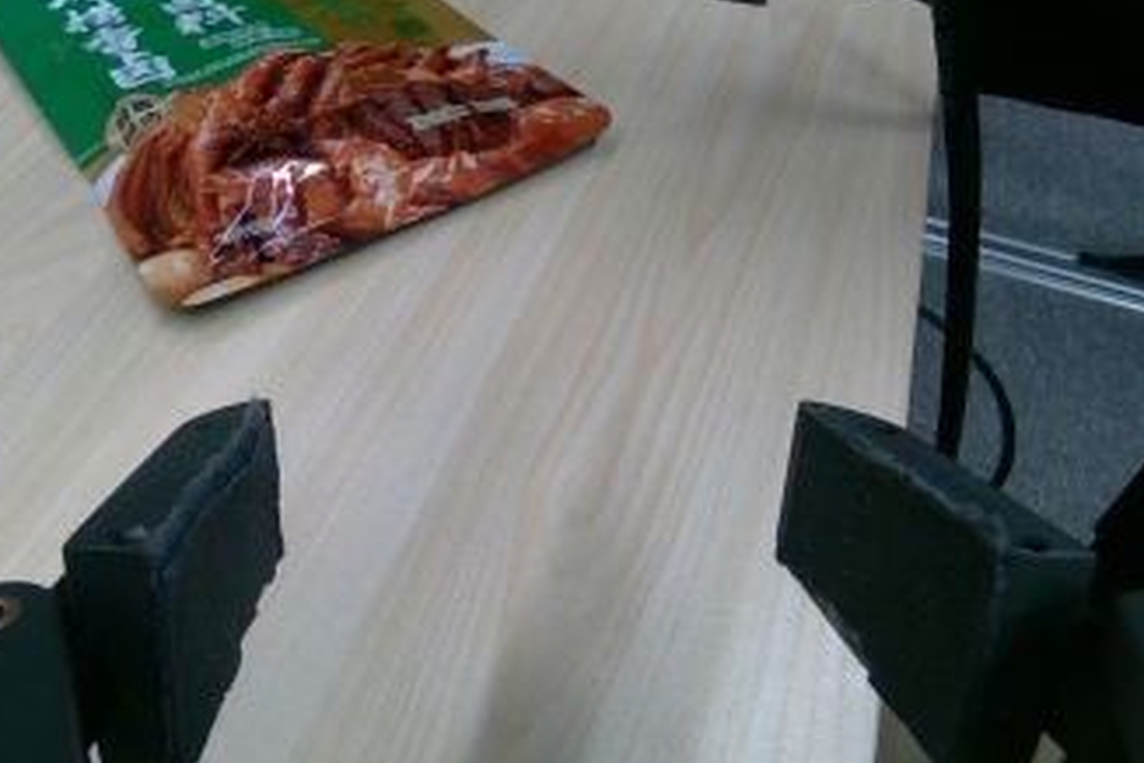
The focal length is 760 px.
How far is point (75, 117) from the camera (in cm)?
26.2
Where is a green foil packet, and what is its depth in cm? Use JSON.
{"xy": [281, 113], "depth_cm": 25.3}
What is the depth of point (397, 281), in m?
0.22
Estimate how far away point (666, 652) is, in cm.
16.1
